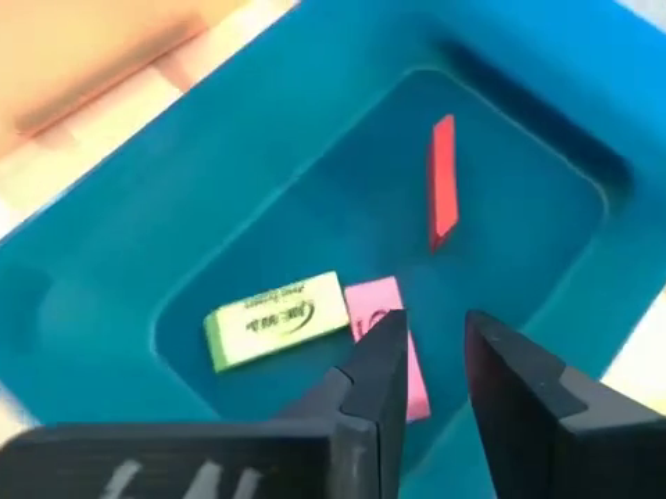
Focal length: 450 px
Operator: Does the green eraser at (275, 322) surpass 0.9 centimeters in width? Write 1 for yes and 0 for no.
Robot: 1
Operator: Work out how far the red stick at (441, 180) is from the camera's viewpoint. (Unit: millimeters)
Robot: around 163 millimeters
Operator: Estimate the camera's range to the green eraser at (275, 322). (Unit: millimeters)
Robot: around 158 millimeters
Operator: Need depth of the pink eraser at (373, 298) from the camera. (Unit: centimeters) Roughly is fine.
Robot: around 16 centimeters
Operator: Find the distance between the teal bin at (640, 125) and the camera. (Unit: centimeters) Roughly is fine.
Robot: around 16 centimeters
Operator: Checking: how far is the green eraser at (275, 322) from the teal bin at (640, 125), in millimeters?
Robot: around 145 millimeters
